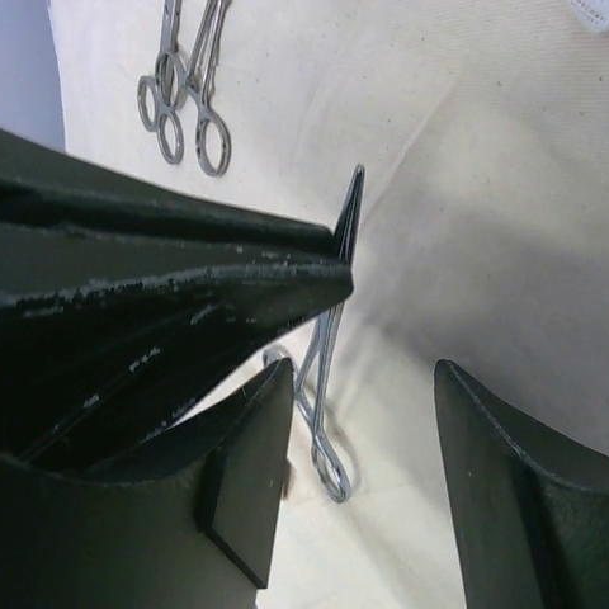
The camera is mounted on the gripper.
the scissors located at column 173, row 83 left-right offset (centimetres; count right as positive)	-9
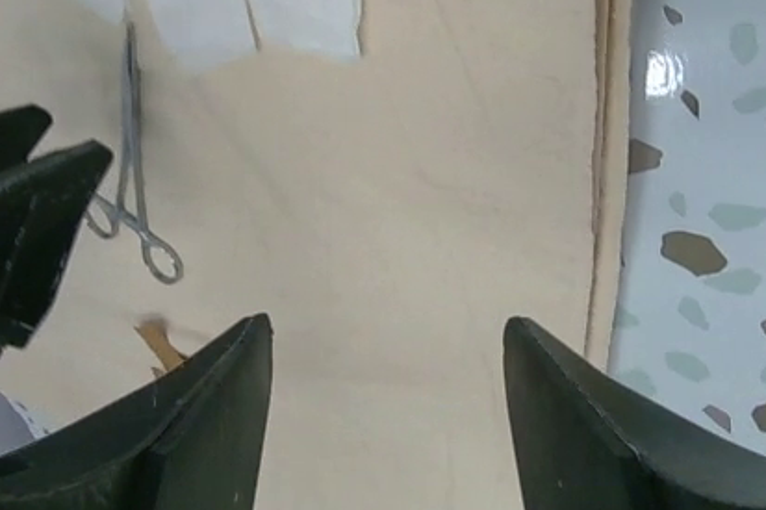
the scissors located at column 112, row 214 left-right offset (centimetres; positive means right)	-16
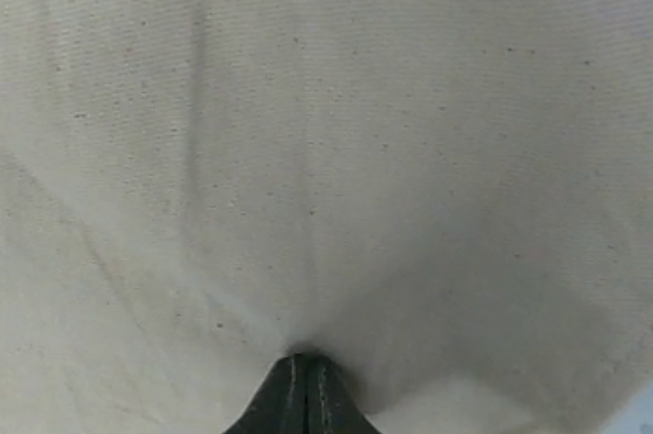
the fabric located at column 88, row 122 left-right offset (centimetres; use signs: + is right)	-4
